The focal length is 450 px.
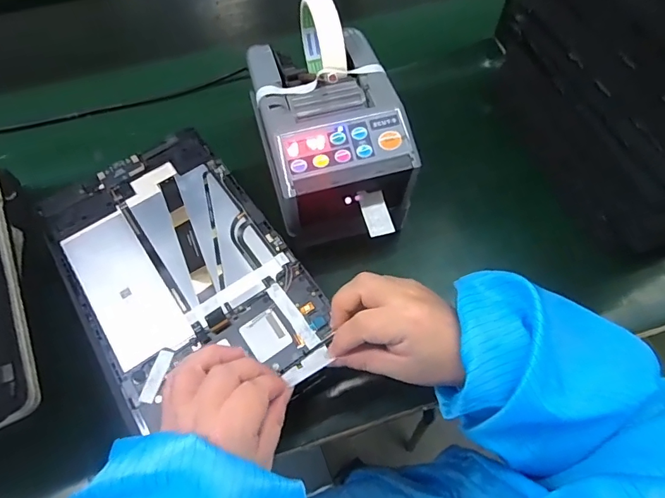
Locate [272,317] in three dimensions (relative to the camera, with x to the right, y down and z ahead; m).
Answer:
(-0.044, 0.050, 0.325)

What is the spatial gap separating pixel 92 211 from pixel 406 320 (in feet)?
0.89

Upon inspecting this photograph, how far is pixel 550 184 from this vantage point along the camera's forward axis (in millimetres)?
485

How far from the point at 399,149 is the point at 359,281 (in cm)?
11.0

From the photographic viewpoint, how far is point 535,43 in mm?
438

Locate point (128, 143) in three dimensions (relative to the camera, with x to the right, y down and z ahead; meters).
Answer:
(-0.237, -0.123, 0.521)

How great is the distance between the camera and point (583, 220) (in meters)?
0.45

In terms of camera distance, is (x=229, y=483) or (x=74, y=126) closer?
(x=229, y=483)

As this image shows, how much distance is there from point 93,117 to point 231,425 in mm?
456

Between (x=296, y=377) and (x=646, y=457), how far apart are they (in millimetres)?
209

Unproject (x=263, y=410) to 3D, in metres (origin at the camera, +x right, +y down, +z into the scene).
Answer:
(-0.040, 0.093, 0.257)

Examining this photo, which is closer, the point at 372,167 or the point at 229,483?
the point at 229,483

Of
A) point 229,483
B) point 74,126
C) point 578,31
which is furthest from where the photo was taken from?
point 74,126

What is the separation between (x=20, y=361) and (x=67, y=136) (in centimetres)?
31.6

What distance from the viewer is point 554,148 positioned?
1.505ft

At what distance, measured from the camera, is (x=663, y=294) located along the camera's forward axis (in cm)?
41.1

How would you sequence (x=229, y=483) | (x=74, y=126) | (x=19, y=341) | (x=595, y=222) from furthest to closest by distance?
(x=74, y=126)
(x=595, y=222)
(x=19, y=341)
(x=229, y=483)

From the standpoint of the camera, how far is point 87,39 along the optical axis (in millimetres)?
854

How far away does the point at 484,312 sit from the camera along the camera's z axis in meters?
0.29

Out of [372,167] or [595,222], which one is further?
[595,222]

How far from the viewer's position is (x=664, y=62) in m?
0.33

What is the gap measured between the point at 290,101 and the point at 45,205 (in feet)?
0.72

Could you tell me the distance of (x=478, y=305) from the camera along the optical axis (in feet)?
0.97
